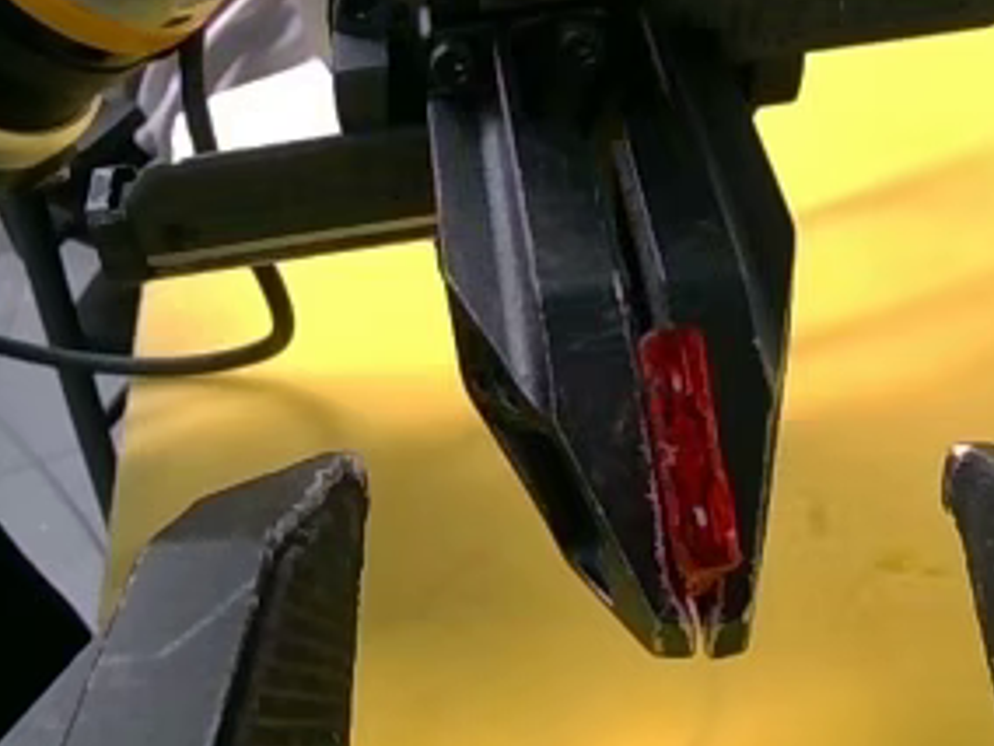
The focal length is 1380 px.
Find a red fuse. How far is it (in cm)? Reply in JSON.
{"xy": [680, 460], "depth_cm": 10.8}
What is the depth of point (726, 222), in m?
0.128
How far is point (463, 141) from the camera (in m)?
0.142
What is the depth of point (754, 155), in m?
0.136
